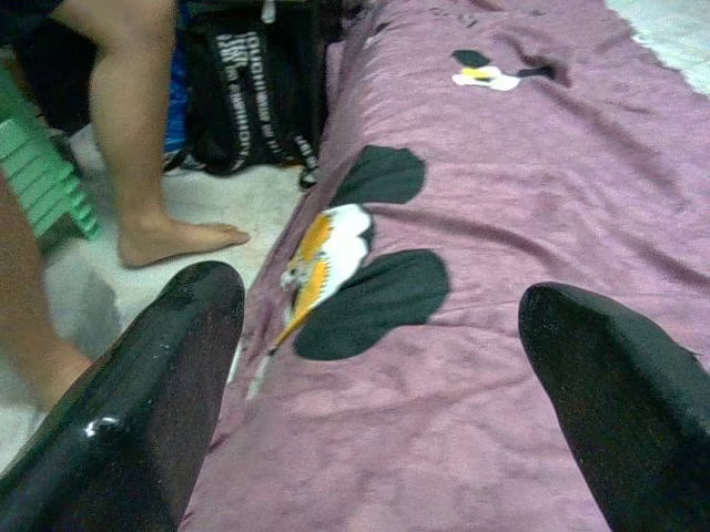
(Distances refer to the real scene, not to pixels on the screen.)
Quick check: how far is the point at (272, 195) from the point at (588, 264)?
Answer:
Approximately 87.3 centimeters
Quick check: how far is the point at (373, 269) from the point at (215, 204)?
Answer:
Approximately 82.4 centimeters
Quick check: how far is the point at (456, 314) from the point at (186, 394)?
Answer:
Approximately 18.0 centimeters
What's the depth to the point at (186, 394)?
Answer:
Approximately 7.0 centimeters
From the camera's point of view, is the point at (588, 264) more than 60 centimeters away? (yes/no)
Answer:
No
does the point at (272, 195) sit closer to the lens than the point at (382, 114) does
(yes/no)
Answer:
No
